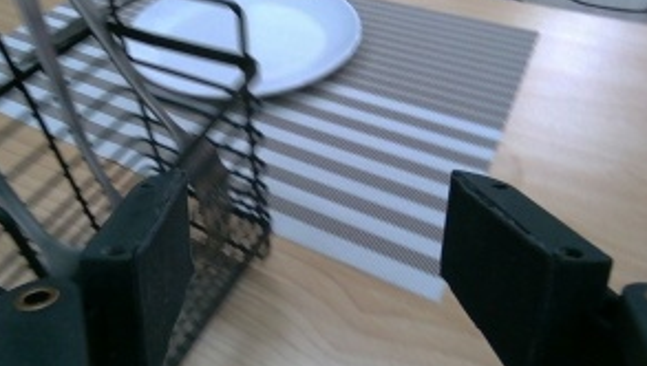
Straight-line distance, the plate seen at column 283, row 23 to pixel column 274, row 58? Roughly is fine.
~6 centimetres

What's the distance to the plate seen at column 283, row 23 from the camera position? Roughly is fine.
~44 centimetres

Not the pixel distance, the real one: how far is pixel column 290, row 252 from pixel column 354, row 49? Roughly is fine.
~19 centimetres

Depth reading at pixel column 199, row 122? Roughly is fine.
~35 centimetres

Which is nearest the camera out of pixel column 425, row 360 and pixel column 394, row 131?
pixel column 425, row 360

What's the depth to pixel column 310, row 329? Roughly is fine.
~24 centimetres

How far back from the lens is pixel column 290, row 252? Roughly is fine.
~27 centimetres

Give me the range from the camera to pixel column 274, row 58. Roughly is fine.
~40 centimetres

